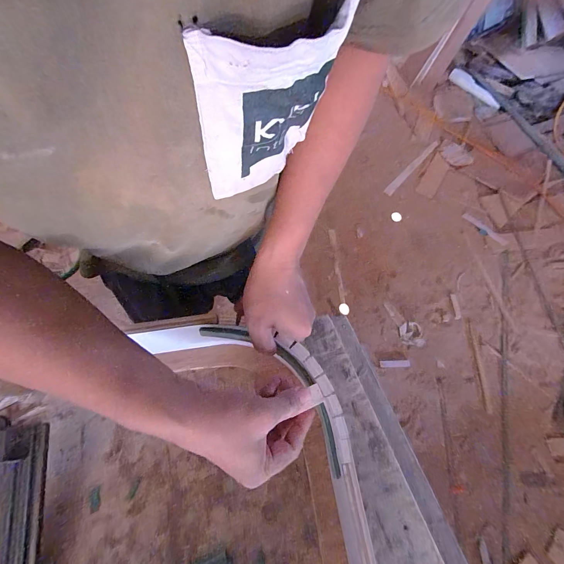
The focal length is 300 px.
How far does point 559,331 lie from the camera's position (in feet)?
4.010

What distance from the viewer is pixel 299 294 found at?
1.114 ft

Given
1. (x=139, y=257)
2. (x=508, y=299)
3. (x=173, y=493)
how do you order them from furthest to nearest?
1. (x=508, y=299)
2. (x=173, y=493)
3. (x=139, y=257)

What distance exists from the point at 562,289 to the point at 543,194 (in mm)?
528

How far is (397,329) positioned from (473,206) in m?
0.801

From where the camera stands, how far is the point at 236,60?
0.493 feet

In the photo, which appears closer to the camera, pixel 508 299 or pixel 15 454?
pixel 15 454

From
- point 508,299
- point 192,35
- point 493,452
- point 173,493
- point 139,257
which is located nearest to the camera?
point 192,35

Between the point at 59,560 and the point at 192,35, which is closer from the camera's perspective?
the point at 192,35

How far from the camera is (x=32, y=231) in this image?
250 millimetres

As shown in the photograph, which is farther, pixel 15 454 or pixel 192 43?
pixel 15 454

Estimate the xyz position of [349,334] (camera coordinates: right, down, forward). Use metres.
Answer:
(0.107, 0.084, 0.481)

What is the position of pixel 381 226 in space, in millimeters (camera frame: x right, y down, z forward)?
(504, -284, 1537)

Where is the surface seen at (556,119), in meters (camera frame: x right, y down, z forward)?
(1.443, -0.855, 1.586)

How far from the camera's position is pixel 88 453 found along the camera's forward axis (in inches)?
14.79

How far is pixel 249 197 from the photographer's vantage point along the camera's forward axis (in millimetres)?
282

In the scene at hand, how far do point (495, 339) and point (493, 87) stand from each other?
166.4 cm

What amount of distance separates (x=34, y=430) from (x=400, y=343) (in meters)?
1.206

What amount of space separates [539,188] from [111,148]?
1.997 m

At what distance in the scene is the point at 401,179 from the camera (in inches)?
64.73

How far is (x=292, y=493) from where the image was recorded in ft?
1.202

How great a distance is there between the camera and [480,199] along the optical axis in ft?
5.109

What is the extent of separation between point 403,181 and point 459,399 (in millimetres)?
1103
